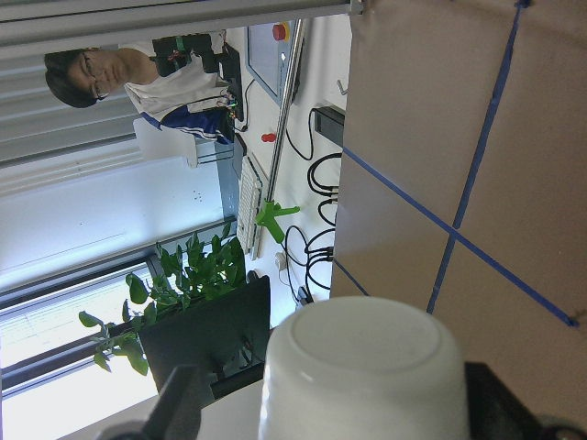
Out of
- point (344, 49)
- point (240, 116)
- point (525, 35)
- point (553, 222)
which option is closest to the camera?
point (525, 35)

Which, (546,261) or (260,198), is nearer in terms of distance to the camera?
(546,261)

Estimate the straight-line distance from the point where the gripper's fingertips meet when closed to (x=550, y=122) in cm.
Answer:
32.9

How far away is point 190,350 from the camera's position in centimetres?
101.2

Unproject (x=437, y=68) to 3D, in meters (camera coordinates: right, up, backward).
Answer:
(0.154, 0.165, -0.462)

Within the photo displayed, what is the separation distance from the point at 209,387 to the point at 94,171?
271.5 cm

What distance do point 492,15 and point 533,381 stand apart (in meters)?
0.390

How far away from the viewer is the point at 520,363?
0.485 m

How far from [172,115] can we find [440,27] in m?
1.281

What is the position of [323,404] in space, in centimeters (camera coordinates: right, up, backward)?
(0.7, -4.6, -10.7)

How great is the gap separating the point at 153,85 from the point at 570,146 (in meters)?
1.339

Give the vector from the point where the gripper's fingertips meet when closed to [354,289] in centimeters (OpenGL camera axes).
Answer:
(9.7, -7.0, -62.9)

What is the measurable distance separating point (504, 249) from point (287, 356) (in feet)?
1.337

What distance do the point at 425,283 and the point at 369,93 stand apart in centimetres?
27.4

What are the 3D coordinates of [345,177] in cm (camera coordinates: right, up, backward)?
(8.1, 7.0, -69.6)

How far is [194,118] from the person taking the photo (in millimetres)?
1591

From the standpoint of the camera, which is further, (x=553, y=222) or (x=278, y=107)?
(x=278, y=107)

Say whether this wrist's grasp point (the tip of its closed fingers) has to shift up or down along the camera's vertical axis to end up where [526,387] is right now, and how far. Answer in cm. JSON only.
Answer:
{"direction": "down", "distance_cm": 13.5}

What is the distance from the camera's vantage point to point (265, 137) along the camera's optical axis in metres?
1.071

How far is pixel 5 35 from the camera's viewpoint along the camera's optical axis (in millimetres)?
361

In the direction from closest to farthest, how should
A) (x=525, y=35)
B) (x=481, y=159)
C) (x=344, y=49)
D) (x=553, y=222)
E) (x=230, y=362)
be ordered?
(x=525, y=35) → (x=553, y=222) → (x=481, y=159) → (x=344, y=49) → (x=230, y=362)

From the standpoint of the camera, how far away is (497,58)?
15.60 inches

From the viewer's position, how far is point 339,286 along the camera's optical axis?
33.08 inches

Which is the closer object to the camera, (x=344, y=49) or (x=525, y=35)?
(x=525, y=35)

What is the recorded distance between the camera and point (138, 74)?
1.397 m

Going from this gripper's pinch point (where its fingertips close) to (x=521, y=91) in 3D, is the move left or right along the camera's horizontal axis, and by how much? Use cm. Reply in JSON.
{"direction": "right", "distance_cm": 19.3}

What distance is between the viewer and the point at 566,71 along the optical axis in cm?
34.6
